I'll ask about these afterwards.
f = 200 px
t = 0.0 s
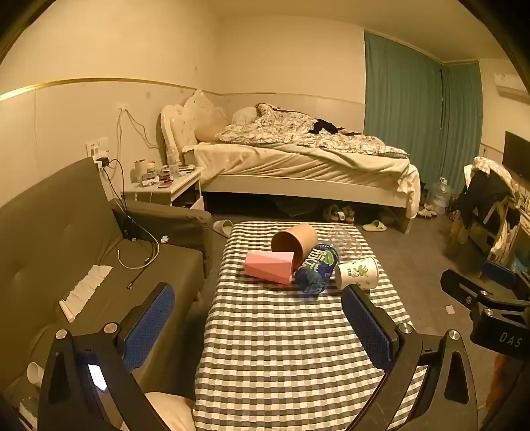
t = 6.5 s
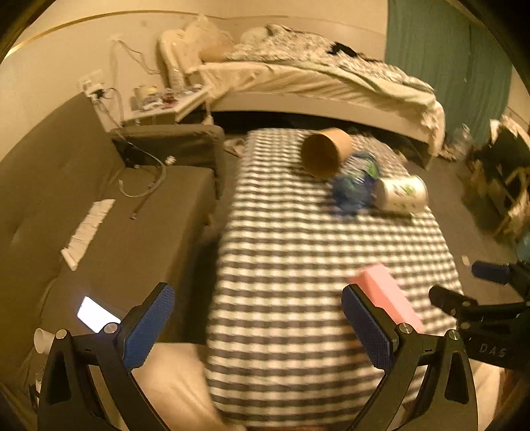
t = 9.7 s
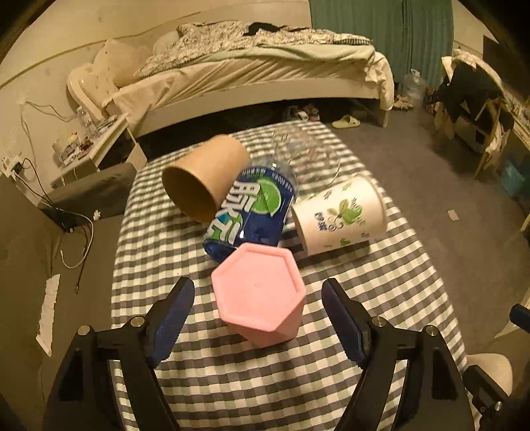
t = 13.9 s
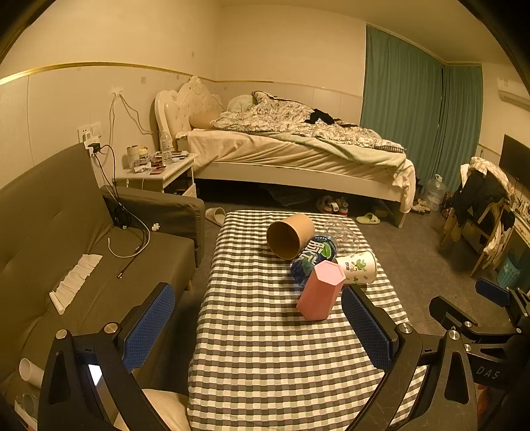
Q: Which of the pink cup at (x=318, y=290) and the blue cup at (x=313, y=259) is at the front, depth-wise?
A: The pink cup.
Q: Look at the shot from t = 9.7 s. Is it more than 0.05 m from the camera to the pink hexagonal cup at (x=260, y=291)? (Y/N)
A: Y.
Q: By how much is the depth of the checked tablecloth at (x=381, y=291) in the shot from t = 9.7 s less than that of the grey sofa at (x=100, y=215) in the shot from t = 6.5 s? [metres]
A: 0.42 m.
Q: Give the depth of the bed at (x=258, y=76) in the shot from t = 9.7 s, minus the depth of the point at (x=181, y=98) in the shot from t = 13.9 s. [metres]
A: -0.49 m.
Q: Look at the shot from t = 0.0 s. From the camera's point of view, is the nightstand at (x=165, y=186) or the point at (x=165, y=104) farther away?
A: The point at (x=165, y=104).
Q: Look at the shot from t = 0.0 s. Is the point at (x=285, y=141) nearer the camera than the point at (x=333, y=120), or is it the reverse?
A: The point at (x=285, y=141).
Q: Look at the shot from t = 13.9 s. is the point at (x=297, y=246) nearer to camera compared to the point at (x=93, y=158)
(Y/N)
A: Y.
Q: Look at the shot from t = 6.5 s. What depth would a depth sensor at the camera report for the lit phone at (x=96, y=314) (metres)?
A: 0.37 m.
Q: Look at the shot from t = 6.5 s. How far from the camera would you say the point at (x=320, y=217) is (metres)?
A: 0.30 m.
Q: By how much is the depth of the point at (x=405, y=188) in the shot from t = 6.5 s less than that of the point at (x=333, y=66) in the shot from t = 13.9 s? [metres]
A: 1.73 m.
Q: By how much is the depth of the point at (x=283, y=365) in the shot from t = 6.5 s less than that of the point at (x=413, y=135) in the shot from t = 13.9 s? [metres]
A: 2.12 m.
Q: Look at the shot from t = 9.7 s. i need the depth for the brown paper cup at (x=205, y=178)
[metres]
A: 0.19 m.
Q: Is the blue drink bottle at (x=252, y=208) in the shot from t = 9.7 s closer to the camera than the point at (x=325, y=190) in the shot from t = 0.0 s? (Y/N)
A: Y.
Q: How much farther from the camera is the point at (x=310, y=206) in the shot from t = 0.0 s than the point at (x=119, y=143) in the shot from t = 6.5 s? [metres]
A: 1.05 m.
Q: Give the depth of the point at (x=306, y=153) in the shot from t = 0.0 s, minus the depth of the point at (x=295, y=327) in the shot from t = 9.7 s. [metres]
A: 1.22 m.
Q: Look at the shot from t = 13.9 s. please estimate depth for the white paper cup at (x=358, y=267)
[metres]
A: 0.35 m.
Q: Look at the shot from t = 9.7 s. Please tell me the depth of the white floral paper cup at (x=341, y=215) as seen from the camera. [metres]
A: 0.17 m.
